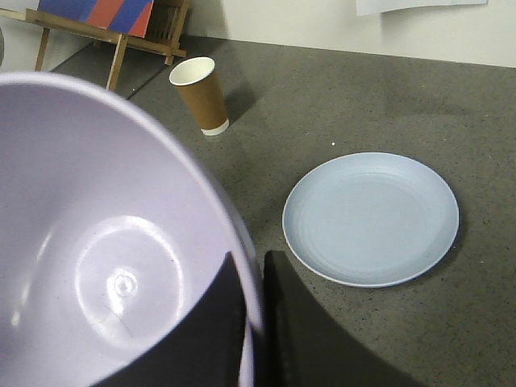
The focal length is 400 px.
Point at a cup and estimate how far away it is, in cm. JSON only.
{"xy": [194, 76], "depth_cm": 76.4}
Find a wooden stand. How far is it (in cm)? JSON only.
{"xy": [169, 12], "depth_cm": 107.5}
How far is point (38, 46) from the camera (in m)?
1.200
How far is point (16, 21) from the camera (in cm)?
112.1
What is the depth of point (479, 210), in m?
0.515
